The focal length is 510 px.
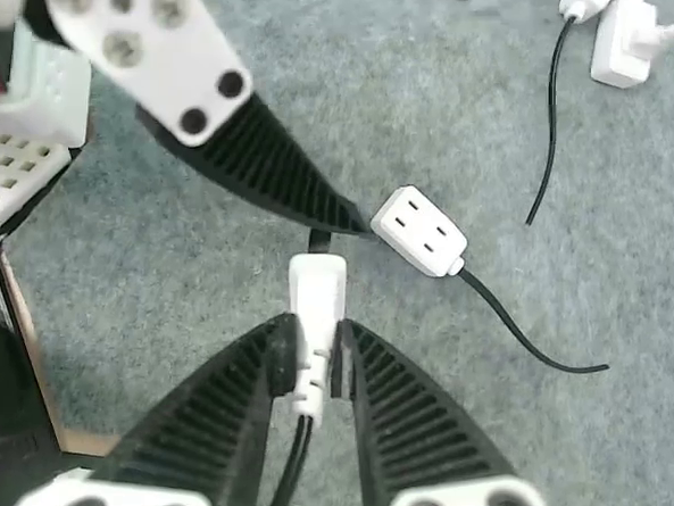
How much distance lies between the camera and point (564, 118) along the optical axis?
1.060 ft

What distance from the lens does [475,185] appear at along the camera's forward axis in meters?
0.307

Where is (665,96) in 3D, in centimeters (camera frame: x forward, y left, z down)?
(34.3, -22.4, -10.7)

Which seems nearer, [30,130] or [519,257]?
[30,130]

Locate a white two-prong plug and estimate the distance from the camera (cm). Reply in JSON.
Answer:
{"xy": [317, 308], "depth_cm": 13.3}

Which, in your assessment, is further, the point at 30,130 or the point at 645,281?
the point at 645,281

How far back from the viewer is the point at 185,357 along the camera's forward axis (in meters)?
0.268

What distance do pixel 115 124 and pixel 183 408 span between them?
0.684 ft

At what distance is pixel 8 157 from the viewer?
0.769 ft

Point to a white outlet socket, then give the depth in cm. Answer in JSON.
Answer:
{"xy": [421, 230], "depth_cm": 27.9}

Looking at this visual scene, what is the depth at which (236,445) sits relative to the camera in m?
0.087

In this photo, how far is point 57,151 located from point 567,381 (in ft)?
1.028

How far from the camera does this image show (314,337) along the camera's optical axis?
0.131 m

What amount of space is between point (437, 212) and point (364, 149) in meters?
0.055

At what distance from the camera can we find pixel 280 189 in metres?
0.127

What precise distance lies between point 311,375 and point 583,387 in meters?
0.264

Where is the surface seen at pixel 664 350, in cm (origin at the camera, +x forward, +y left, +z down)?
(33.8, -21.9, 6.5)

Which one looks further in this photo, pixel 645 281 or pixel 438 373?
pixel 645 281

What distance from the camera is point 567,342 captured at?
0.320m
